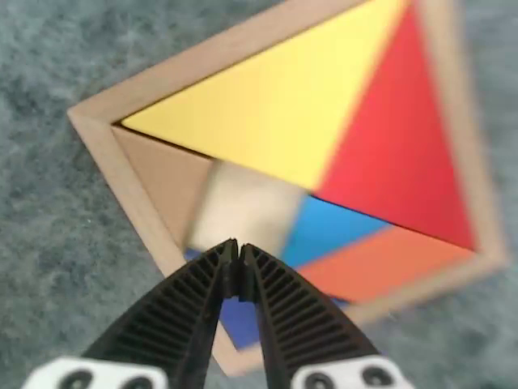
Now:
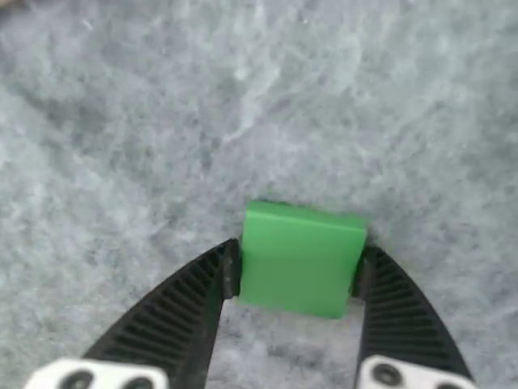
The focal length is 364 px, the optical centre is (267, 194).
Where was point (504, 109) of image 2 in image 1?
out of view
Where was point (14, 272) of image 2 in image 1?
out of view
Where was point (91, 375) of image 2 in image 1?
on the gripper
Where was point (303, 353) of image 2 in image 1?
out of view
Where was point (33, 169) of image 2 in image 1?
out of view
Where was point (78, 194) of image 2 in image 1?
out of view
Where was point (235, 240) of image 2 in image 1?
on the gripper
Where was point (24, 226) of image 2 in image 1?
out of view
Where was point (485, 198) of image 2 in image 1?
out of view
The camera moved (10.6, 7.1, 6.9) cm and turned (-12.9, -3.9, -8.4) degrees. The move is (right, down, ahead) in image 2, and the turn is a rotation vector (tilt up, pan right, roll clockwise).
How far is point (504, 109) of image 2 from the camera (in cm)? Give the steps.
In image 1: out of view, so can't triangulate
Estimated depth: about 9.5 cm
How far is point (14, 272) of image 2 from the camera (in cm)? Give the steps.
In image 1: out of view, so can't triangulate
Estimated depth: about 13.1 cm
